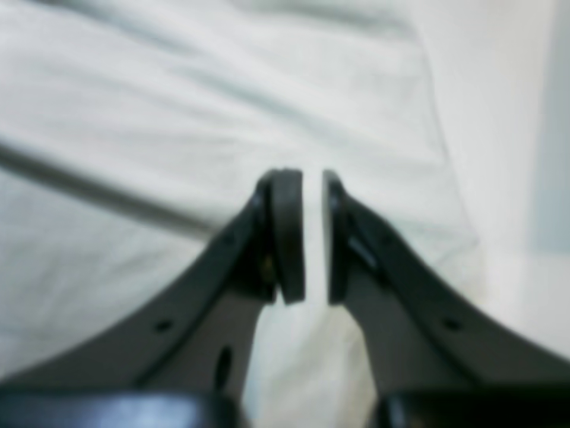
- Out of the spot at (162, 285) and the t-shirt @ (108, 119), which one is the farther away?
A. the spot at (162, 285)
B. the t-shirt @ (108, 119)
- B
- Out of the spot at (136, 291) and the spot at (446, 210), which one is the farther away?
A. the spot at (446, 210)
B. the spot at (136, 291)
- A
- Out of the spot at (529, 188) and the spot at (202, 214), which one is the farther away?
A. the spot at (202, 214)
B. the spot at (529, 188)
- B
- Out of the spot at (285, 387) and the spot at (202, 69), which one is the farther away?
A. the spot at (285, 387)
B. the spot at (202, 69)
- B
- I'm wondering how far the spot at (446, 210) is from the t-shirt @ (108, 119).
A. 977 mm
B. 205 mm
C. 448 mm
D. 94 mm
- B
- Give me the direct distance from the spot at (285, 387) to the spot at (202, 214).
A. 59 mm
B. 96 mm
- B
